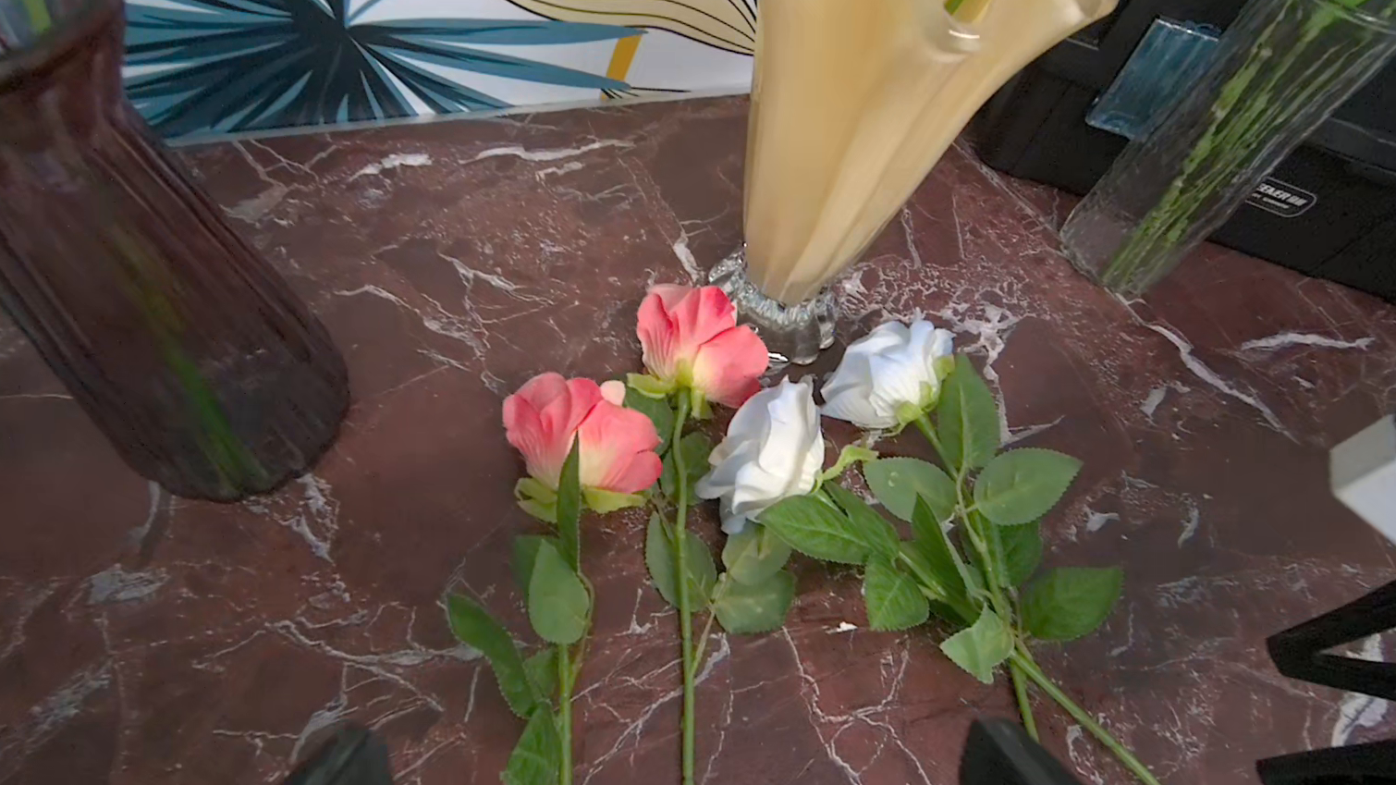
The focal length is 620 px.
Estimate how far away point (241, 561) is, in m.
0.30
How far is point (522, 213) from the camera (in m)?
0.44
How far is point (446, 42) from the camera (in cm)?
46.4
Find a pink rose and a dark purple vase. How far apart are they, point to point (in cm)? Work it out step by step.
Pink rose: at (704, 352), depth ~ 34.7 cm
Dark purple vase: at (167, 325), depth ~ 23.6 cm
Offset across the image ~ 20.9 cm
Depth offset = 34.7 - 23.6 = 11.1 cm
Total distance = sqrt(offset across the image**2 + depth offset**2) = sqrt(20.9**2 + 11.1**2) = 23.7 cm
